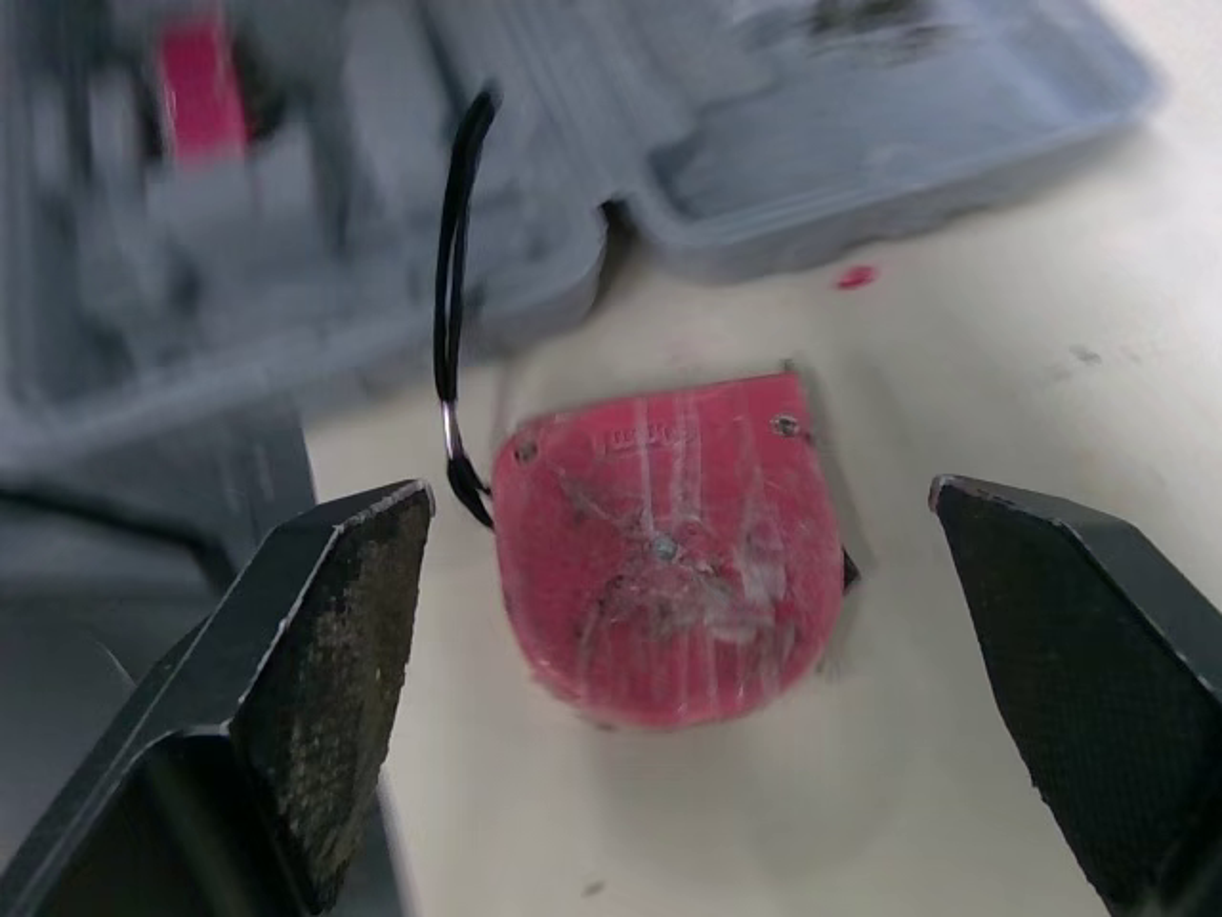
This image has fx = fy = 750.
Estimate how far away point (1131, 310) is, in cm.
15.6
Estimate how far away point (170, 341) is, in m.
0.150
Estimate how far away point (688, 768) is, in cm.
12.3
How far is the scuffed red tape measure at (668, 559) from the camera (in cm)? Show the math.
Real span ≈ 5.6 cm
Edges: (505, 590), (835, 529)
Span in pixels = √((835 - 505)² + (590 - 529)²) = 336 px
Depth = focal length · real span / span in pixels = 750 · 5.6 / 336 = 12.5 cm
